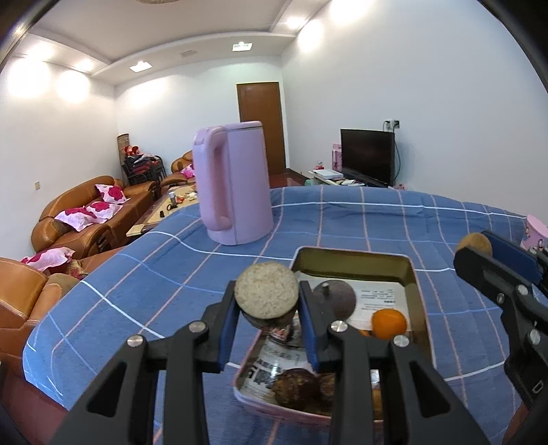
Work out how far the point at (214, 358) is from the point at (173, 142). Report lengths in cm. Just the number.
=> 433.6
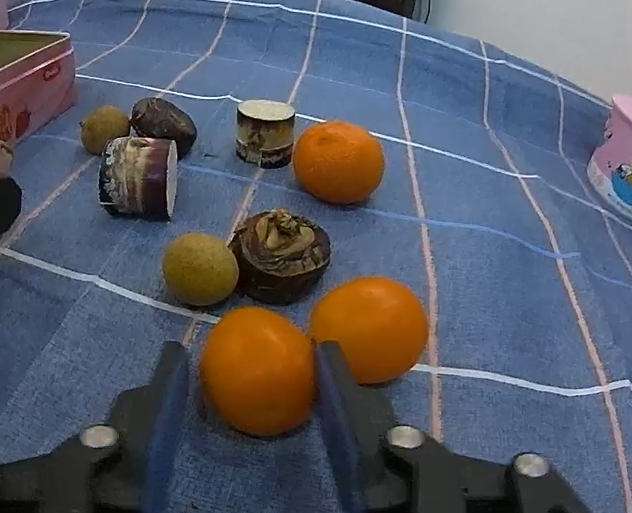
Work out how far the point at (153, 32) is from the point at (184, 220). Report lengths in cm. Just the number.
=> 29.2
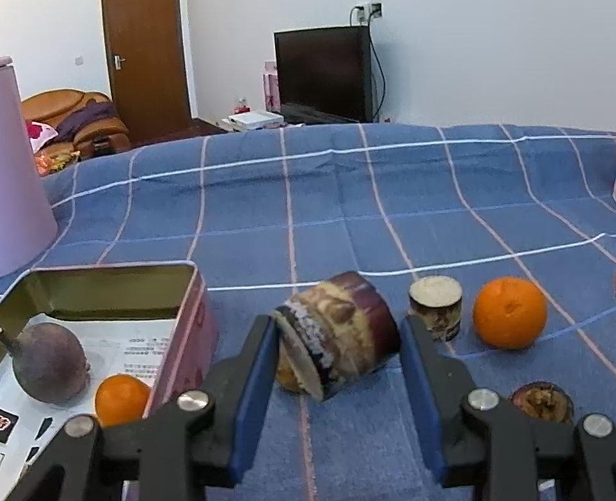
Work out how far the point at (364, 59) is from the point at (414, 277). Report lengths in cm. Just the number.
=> 143.9
